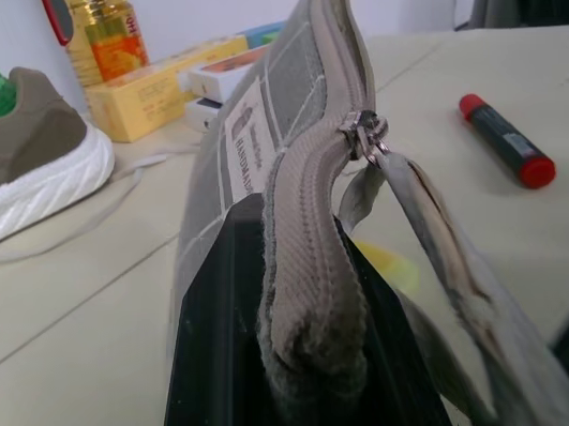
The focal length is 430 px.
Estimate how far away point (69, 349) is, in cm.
20.5
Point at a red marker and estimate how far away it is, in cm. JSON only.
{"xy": [533, 168], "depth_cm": 23.2}
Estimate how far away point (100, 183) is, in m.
0.357
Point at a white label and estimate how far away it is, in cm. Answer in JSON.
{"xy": [250, 148], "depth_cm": 13.9}
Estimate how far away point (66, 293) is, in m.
0.246
